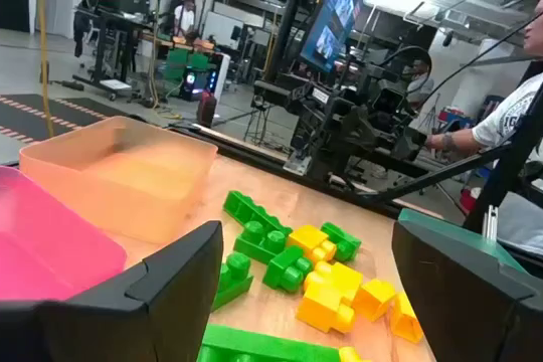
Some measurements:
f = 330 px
Operator: Suppose the yellow block at (376, 293) is dragged straight away from the small green block at (235, 281). Which way does it move in the camera's view, right or left?
Robot: Right
Operator: To get the yellow block at (376, 293) sliding toward the green brick at (289, 269), which side of it do I hit, left or right, camera view?
Robot: Right
